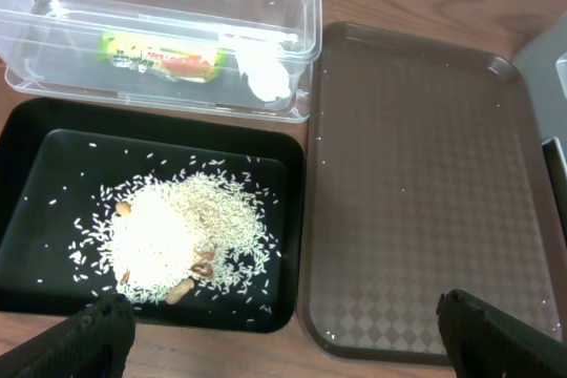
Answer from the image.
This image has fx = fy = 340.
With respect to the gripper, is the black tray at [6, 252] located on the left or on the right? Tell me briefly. Looks like left.
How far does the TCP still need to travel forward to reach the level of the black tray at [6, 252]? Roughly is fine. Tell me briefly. About 7 in.
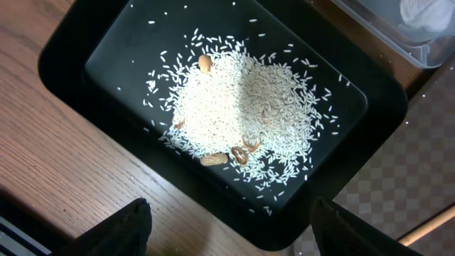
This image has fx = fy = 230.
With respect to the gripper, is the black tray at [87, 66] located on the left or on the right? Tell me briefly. Looks like left.
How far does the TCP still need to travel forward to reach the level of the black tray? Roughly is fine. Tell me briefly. About 6 in.
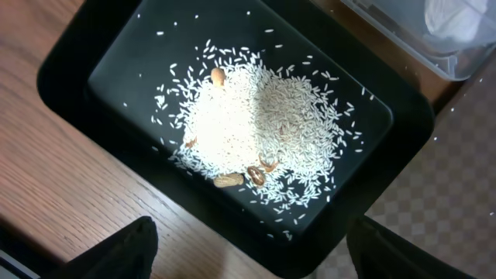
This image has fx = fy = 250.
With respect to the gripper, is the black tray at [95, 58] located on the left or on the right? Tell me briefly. Looks like left.
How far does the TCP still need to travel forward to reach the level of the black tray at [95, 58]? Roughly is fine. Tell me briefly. About 6 in.
